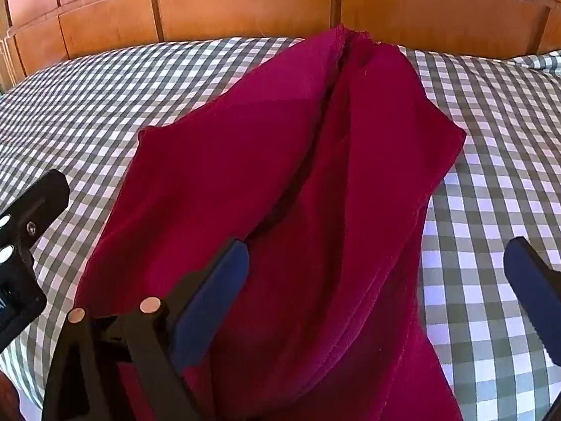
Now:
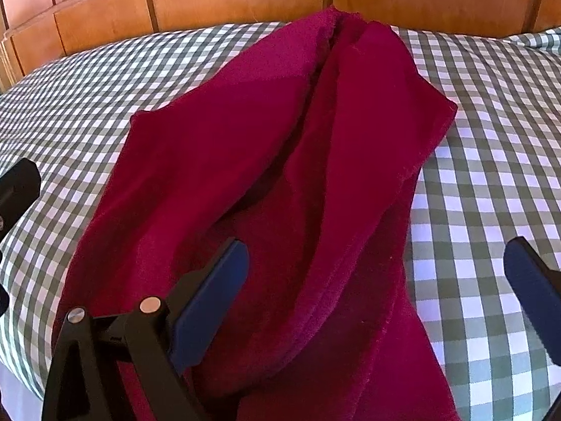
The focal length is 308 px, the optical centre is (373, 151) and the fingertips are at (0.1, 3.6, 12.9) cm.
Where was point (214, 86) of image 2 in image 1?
[224, 105]
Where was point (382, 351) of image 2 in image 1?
[397, 377]
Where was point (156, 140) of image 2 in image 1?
[165, 158]
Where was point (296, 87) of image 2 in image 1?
[308, 110]
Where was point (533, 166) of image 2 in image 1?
[537, 192]
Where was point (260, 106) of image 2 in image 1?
[272, 127]
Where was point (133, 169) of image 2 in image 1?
[141, 188]
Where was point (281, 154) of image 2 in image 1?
[295, 181]
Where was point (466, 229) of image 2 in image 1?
[474, 256]
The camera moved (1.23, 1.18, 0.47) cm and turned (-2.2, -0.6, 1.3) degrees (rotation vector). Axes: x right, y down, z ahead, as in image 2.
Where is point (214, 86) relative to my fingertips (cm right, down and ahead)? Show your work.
Same point in image 1: (224, 105)
Lens distortion: too large to triangulate
Depth ≈ 27.7 cm
Right of the camera ≈ -16.1 cm
Down from the camera ≈ -6.5 cm
Offset = (right, down, depth) - fingertips = (-16.1, -6.5, 27.7) - (0.1, 3.6, 12.9) = (-16.2, -10.1, 14.8) cm
Is that point where the fingertips would close? no
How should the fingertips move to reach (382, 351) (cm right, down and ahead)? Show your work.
Same point in image 1: (397, 377)
Lens distortion: too large to triangulate
Depth ≈ 14.4 cm
Right of the camera ≈ 0.5 cm
Down from the camera ≈ 11.0 cm
Offset = (right, down, depth) - fingertips = (0.5, 11.0, 14.4) - (0.1, 3.6, 12.9) = (0.4, 7.4, 1.5) cm
Is that point where the fingertips would close? no
